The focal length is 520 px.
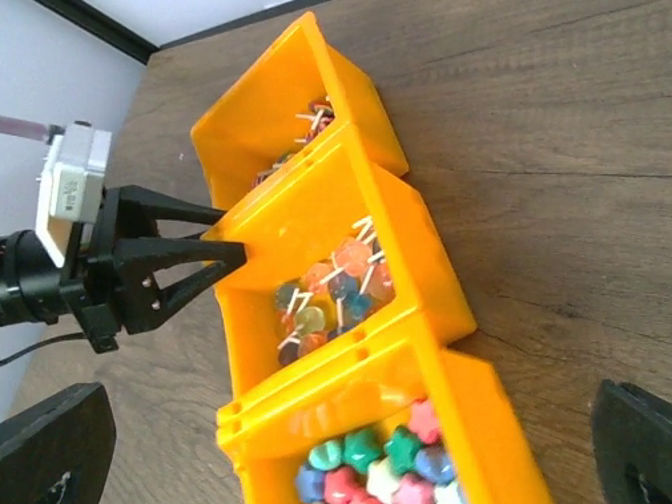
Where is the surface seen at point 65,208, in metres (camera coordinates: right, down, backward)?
(-0.144, -0.024, -0.277)

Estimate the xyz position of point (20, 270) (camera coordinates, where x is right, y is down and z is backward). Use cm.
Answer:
(-18.8, 1.1, -31.1)

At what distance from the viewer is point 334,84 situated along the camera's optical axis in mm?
311

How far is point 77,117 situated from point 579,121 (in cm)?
72.0

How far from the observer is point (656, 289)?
0.234 m

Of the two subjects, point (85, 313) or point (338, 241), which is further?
point (338, 241)

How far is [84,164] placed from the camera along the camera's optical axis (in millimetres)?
270

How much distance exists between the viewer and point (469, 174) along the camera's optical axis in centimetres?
32.2

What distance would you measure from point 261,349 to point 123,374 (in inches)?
9.75

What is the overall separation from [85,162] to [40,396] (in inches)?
19.81

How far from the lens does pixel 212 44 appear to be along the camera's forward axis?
0.638 meters

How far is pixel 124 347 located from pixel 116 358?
0.016 m

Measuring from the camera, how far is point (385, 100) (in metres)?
0.392

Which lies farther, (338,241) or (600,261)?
(338,241)

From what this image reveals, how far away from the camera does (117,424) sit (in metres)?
0.513

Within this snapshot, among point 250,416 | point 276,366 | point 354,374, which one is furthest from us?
point 276,366

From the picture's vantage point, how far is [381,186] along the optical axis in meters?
0.269

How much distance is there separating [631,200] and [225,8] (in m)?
0.545

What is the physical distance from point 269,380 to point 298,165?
0.126 metres

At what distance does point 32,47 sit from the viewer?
711mm

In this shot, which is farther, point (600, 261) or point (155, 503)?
point (155, 503)

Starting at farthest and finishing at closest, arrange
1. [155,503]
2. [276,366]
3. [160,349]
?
[160,349] → [155,503] → [276,366]

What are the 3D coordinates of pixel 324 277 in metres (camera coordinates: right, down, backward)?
(-0.008, 0.017, -0.366)
